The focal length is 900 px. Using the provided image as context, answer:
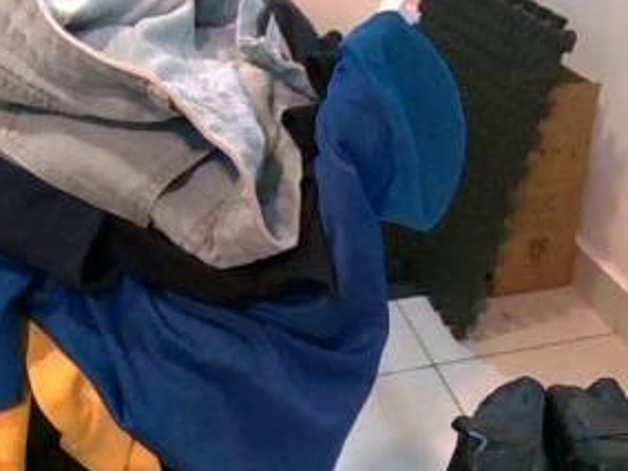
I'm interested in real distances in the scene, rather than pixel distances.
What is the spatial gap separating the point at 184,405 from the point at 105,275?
0.294ft

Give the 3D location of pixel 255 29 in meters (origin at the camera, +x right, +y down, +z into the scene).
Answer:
(-0.039, -0.145, 0.671)

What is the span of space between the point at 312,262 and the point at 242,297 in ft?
0.161

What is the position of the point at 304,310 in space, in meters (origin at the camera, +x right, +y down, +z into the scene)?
(-0.005, 0.047, 0.560)

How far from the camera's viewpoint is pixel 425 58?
22.50 inches

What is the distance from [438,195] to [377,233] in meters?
0.072

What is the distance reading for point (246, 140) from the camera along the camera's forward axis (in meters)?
0.511

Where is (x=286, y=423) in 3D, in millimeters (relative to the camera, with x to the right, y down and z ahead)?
(-16, 118, 567)

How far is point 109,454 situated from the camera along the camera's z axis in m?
0.559

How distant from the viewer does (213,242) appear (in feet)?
1.780

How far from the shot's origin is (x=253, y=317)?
1.862ft

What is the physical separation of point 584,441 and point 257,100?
1.621 feet

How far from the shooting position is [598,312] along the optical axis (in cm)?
164.7

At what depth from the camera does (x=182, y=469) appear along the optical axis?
1.818ft

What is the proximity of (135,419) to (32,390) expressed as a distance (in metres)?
0.066

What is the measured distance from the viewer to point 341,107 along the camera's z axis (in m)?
0.567

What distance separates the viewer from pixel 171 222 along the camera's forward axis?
546 mm

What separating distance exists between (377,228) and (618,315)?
1129 mm
